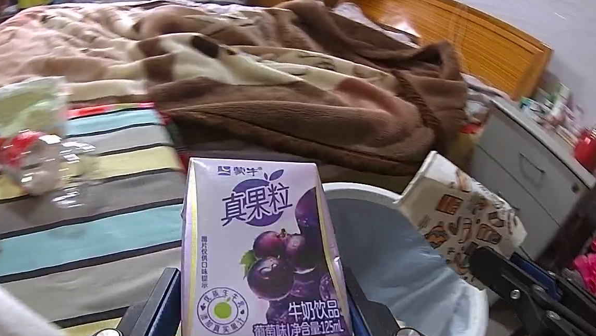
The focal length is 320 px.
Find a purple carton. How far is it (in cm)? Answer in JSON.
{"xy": [264, 294], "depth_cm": 9.2}
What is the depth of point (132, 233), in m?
0.263
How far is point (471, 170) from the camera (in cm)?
84.0
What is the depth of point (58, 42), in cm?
75.5
